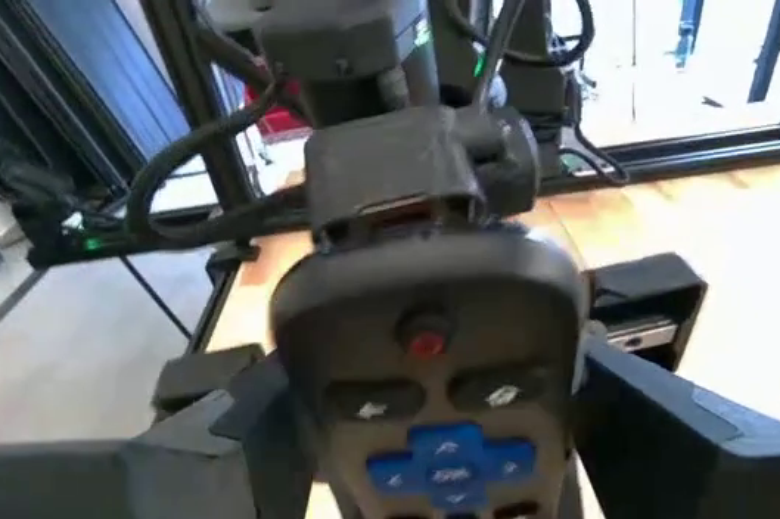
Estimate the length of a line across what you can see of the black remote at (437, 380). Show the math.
True size ≈ 4.2 cm
Endpoints: (291, 380), (571, 380)
Size in the image = 571 - 291 = 280 px
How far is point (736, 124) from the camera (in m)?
0.62
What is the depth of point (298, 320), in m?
0.07
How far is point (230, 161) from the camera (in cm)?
53.4
